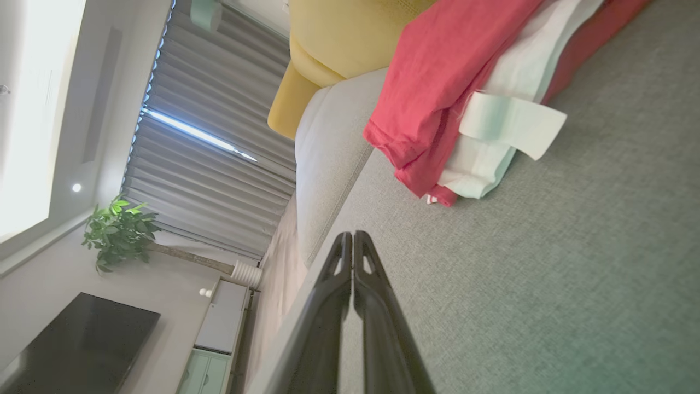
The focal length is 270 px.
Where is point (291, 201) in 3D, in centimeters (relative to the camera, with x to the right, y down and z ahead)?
(-83.0, -24.7, 376.3)

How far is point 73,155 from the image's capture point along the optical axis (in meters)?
2.65

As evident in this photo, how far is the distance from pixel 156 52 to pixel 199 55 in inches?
17.45

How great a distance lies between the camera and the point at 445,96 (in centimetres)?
16.9

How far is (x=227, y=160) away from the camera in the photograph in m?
3.55

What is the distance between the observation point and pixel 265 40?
3077 mm

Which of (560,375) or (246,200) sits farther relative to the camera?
(246,200)

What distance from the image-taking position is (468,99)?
165 mm

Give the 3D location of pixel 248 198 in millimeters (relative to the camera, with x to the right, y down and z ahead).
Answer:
(-1447, -290, 3815)

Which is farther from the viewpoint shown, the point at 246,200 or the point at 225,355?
the point at 246,200

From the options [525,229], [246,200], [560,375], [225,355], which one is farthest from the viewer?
[246,200]

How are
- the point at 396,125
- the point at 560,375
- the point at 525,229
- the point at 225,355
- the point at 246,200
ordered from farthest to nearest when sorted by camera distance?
the point at 246,200 > the point at 225,355 > the point at 396,125 > the point at 525,229 > the point at 560,375

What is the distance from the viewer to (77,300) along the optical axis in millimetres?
2259

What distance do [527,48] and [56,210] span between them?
13.476 feet

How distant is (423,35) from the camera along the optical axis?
0.21m

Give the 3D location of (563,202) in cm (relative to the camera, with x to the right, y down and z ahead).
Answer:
(10.4, -0.8, 13.0)

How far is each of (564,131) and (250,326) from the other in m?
3.27

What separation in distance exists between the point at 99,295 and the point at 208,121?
2.21 m

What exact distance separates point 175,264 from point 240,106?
6.896ft

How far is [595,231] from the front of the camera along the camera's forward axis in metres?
0.11

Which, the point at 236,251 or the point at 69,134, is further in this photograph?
the point at 236,251

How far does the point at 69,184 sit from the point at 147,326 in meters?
1.83

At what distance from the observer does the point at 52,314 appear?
2108mm
